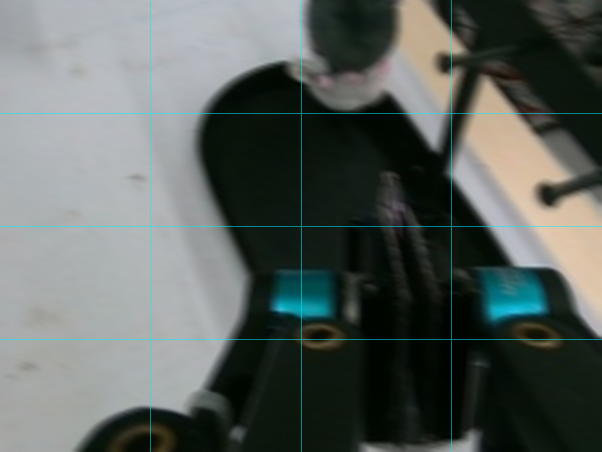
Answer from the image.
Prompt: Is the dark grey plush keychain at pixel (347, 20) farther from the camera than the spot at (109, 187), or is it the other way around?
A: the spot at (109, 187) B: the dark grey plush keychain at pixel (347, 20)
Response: A

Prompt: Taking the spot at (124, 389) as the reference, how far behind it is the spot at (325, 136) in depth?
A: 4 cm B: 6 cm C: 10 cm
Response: C

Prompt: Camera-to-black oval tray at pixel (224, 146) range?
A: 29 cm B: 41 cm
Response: B

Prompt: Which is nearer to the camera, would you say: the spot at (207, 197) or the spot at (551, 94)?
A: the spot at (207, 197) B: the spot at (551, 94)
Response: B

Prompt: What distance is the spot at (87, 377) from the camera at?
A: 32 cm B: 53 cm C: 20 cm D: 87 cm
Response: A

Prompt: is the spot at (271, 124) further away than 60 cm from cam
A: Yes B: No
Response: B

